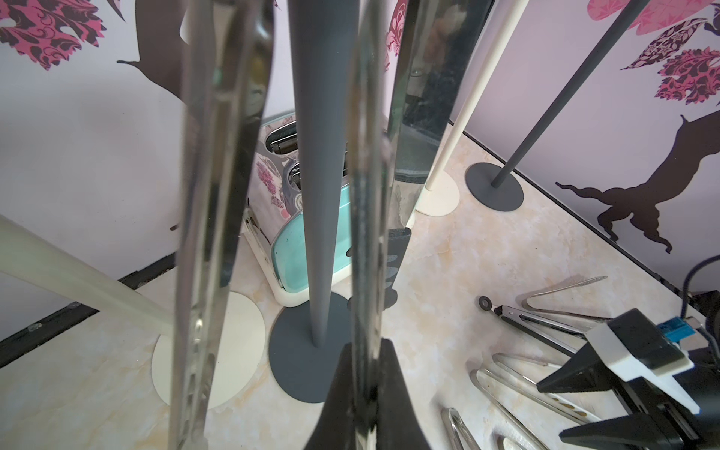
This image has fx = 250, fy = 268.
- estimated 3D distance, pixel x=120, y=285 to the dark grey rack at x=319, y=195: 17.9 cm
- depth at the dark grey rack at x=319, y=195: 10.7 cm
- more distant of pixel x=144, y=21 / pixel x=120, y=285: pixel x=144, y=21
- lens-to-pixel x=123, y=170 distance: 31.0 cm
- pixel x=590, y=92 range from camera: 53.4 cm
- distance camera to pixel x=648, y=280: 52.4 cm
- distance pixel x=590, y=92 to pixel x=648, y=280: 39.2 cm
